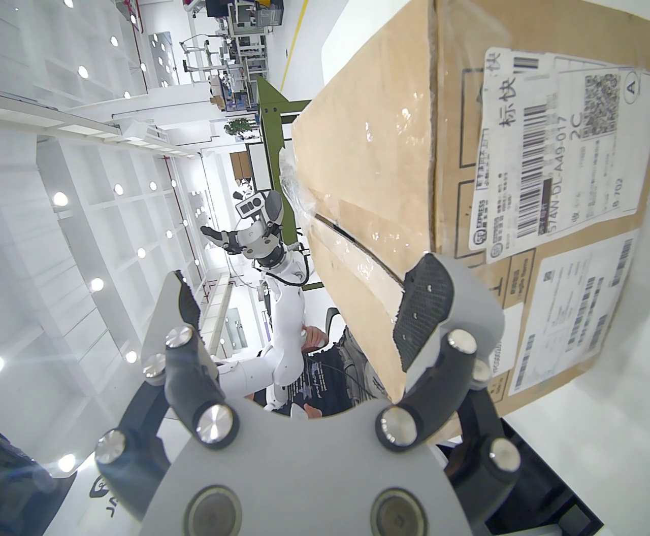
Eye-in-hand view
Prompt: Which is closer to where the photo was taken from, the spot at pixel column 358, row 167 or the spot at pixel column 408, row 238?
Response: the spot at pixel column 408, row 238

Prompt: Please report the distance between the lens and the spot at pixel column 148, row 209. Give it in cm.
Response: about 584.6 centimetres

Prompt: Looking at this photo, what's the depth of the spot at pixel column 244, row 454? Give it in cm.
Response: about 5.0 centimetres

Prompt: What's the distance from my viewpoint to the spot at pixel column 572, row 298? Give it in cm.
Response: about 12.9 centimetres

Prompt: Can you tell me which is farther away, the spot at pixel column 353, row 208 or the spot at pixel column 155, row 175?
Response: the spot at pixel column 155, row 175

